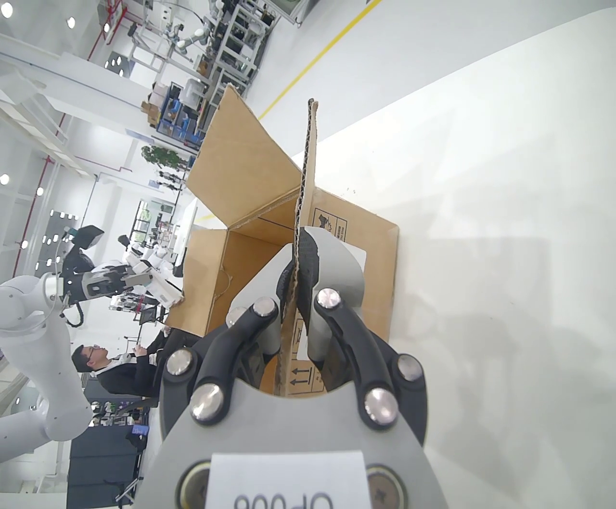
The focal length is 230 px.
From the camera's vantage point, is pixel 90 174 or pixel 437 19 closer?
pixel 437 19

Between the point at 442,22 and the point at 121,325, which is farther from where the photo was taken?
the point at 121,325

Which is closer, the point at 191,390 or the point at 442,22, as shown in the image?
the point at 191,390

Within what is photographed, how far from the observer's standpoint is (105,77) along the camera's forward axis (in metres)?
4.853

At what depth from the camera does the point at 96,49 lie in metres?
5.078

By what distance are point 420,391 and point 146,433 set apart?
634.1cm

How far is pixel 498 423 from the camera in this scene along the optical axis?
0.601 ft

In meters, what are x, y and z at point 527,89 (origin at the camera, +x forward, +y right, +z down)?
(0.228, 0.252, -0.174)

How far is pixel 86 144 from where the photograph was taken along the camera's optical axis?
5.557m

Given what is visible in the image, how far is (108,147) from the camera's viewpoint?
574.0cm

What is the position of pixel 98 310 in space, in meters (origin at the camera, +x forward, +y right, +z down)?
(5.276, -4.817, 1.516)

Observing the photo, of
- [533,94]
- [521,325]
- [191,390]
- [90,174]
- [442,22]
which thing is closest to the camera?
[191,390]

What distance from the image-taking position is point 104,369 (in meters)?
1.741

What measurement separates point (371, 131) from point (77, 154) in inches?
316.55

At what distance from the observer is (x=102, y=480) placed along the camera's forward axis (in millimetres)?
3855

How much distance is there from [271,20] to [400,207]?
5630 millimetres

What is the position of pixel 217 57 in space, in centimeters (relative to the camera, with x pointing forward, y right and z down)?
(405.4, -153.7, -346.7)

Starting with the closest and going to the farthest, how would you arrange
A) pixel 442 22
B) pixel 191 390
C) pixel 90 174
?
pixel 191 390
pixel 442 22
pixel 90 174

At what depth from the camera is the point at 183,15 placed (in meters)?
4.591

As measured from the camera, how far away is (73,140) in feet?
17.816

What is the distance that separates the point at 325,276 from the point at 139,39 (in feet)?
22.541

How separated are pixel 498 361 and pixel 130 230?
24.524 ft

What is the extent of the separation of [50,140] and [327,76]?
250.79 inches
